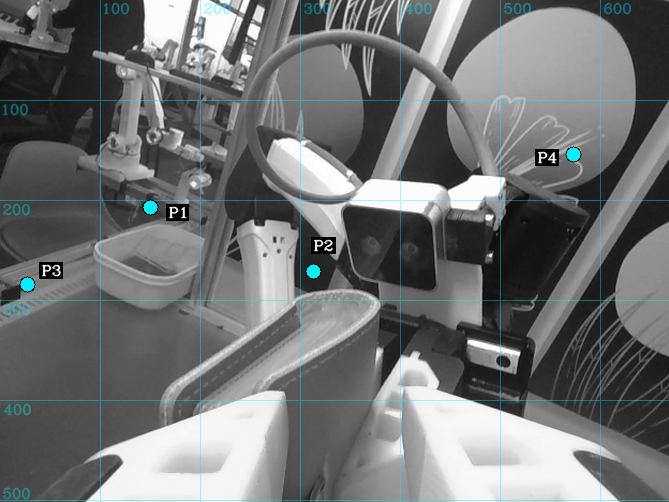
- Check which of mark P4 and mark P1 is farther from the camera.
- Mark P1
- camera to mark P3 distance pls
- 70 cm
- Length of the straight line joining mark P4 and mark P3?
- 90 cm
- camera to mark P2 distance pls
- 78 cm
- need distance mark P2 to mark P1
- 67 cm
